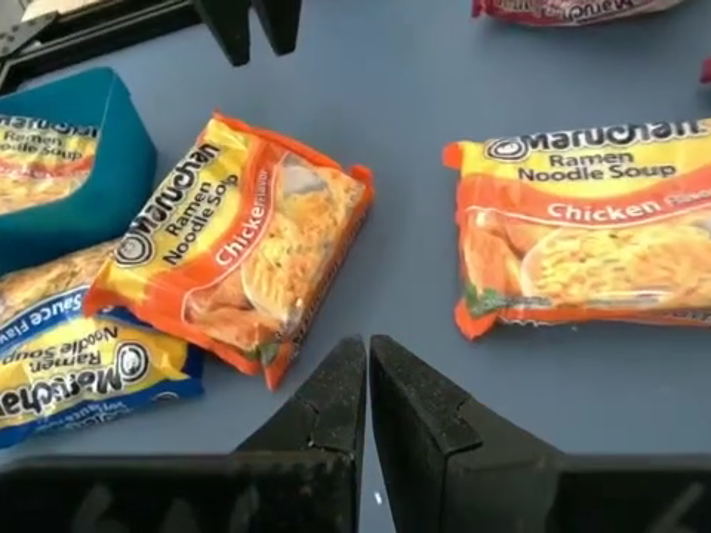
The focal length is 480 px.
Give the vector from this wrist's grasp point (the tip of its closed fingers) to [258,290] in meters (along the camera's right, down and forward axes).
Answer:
(-0.051, -0.008, 0.124)

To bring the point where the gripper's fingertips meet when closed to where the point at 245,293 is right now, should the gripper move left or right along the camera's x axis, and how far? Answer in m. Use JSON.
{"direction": "left", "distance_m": 0.057}

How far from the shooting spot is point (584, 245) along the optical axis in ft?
0.71

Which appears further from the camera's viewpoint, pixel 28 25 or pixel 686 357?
pixel 28 25

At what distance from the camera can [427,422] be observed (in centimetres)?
6.6

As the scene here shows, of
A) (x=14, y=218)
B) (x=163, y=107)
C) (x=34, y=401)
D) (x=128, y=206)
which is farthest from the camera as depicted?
(x=163, y=107)

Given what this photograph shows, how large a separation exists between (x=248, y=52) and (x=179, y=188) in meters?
0.09

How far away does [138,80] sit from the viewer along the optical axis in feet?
1.40

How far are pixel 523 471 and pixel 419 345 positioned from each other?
7.90 inches

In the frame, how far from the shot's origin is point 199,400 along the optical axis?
0.809 ft

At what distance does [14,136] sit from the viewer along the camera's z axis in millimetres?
316

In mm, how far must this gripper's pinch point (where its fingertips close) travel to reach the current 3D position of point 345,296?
153

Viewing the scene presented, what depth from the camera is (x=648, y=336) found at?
0.22 m

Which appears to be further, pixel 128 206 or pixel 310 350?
pixel 128 206

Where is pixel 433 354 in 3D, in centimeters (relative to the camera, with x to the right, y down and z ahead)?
(3.7, 4.3, 23.6)

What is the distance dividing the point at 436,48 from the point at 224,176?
0.20 meters

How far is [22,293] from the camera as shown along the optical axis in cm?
26.0

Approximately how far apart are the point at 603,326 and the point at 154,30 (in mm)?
465

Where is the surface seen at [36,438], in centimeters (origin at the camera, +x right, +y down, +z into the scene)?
(-17.8, 9.6, 25.3)

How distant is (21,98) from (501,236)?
344mm

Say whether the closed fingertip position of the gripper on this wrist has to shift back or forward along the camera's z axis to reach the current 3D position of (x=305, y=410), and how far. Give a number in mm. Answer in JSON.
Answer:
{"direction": "back", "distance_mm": 41}

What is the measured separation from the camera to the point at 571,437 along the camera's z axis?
8.11 inches

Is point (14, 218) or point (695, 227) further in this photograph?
point (14, 218)

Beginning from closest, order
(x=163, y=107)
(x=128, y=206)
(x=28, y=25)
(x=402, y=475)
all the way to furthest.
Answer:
(x=402, y=475) → (x=128, y=206) → (x=163, y=107) → (x=28, y=25)

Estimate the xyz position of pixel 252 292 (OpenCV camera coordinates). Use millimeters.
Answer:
(-51, 13, 234)

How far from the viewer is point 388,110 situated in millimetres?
334

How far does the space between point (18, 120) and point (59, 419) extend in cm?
22.2
